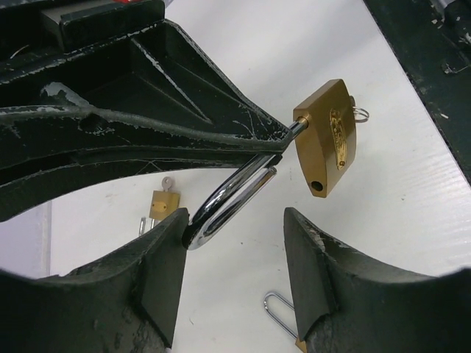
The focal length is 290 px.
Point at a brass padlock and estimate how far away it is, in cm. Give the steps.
Position in the image: (329, 136)
Edges: (321, 87), (331, 191)
Apparent span = sqrt((331 - 321)^2 + (191 - 87)^2) = 104 px
Real span ≈ 5.9 cm
Distance from the camera = focal length * real span / apparent span = 290 * 5.9 / 104 = 16.5 cm
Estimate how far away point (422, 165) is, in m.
0.226
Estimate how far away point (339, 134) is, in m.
0.157
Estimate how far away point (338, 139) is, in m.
0.157
